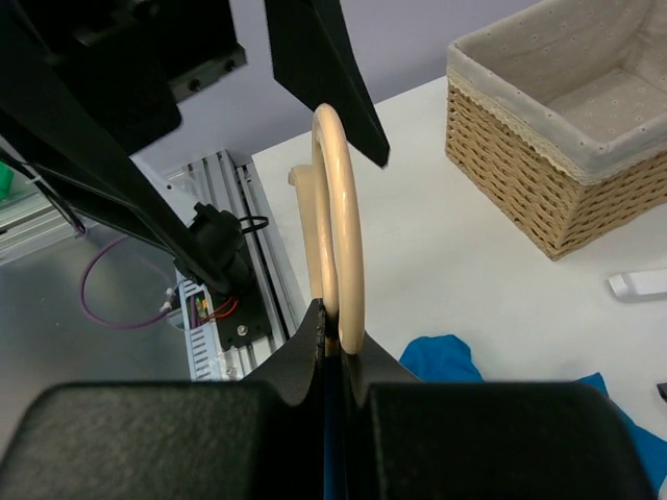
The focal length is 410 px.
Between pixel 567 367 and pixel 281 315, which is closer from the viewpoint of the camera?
pixel 567 367

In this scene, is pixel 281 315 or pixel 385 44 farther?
pixel 385 44

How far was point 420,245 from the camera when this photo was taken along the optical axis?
56.6 centimetres

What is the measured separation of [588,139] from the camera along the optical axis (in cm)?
37.6

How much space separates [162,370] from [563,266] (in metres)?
0.53

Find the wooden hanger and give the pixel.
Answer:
(339, 208)

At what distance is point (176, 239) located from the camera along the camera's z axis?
142mm

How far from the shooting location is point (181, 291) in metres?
0.61

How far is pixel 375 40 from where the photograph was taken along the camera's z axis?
0.71 metres

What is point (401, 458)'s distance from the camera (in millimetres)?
30

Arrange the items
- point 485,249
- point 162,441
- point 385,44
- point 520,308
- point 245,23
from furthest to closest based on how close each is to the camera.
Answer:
point 385,44 → point 245,23 → point 485,249 → point 520,308 → point 162,441

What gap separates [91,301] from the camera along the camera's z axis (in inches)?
25.03

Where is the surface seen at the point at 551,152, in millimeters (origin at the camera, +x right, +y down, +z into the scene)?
(222, -106, 419)

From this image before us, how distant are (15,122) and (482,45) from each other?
532mm

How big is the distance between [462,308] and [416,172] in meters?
0.24

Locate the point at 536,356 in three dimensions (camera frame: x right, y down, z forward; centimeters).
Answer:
(22.1, 11.4, 45.0)

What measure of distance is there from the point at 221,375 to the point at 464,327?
0.31 m

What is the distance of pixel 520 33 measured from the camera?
52.8cm
